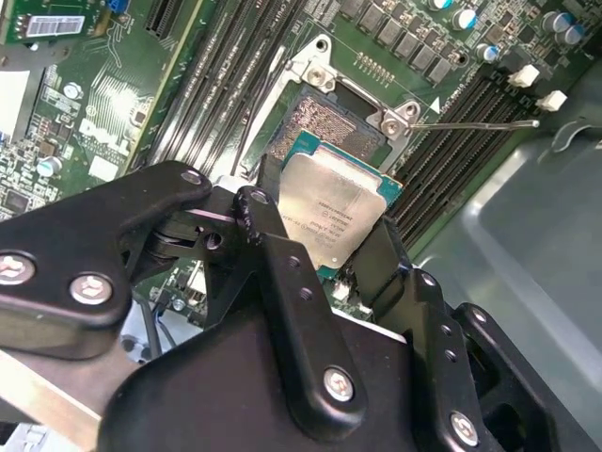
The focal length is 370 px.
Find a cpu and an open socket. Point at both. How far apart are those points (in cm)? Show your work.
Cpu: at (337, 208), depth ~ 14.3 cm
Open socket: at (324, 121), depth ~ 19.3 cm
Difference in the image plane ~ 4.7 cm
Depth difference = 19.3 - 14.3 = 5.0 cm
Distance = sqrt(difference in the image plane**2 + depth difference**2) = sqrt(4.7**2 + 5.0**2) = 6.9 cm
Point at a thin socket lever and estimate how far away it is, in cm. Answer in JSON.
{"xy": [472, 125], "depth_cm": 19.4}
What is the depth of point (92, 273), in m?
0.06
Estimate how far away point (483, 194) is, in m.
0.21
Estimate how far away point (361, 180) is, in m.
0.14
